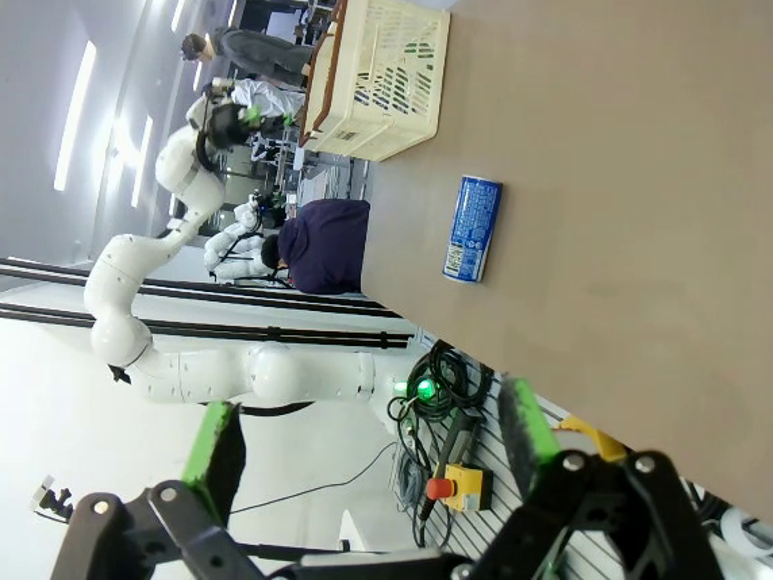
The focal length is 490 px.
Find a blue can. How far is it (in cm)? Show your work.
Pixel: (473, 230)
Endpoints: (461, 282), (483, 179)
Span in the image = √((483 - 461)² + (282 - 179)²) = 105 px
Actual span ≈ 13.2 cm
Distance from the camera = focal length · actual span / span in the image = 490 · 13.2 / 105 = 61.6 cm
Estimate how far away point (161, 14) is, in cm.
344.1
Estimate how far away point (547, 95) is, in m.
0.51
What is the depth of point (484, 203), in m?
0.58
